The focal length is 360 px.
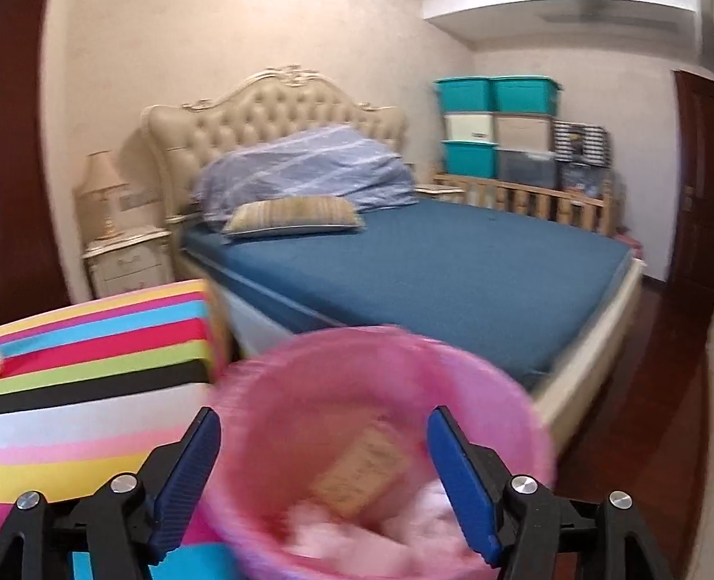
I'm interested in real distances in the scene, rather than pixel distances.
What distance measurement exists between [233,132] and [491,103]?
2.303 m

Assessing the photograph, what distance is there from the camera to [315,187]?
72.73 inches

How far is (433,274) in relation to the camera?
0.968 metres

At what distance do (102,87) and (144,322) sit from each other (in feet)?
6.769

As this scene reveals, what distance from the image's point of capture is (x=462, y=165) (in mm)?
3251

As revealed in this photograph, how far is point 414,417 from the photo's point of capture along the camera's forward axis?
332 millimetres

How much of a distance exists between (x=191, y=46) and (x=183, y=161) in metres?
0.864

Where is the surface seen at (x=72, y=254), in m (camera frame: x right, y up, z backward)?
(-1.341, 0.209, -1.287)

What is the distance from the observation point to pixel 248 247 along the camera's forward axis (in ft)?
4.296

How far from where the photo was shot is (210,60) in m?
1.862

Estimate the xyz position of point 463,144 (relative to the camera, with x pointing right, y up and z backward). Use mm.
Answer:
(1060, 1432, -3165)

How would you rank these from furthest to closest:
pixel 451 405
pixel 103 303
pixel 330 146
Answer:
pixel 330 146
pixel 103 303
pixel 451 405

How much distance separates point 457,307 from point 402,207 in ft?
4.740

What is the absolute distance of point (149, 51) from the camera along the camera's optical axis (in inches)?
62.69

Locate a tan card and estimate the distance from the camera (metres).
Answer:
[361,471], 0.293 metres

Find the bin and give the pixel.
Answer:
(263, 405)

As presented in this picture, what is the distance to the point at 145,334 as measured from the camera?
395mm

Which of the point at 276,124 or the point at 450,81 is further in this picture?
the point at 450,81

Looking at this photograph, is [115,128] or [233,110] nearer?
[115,128]
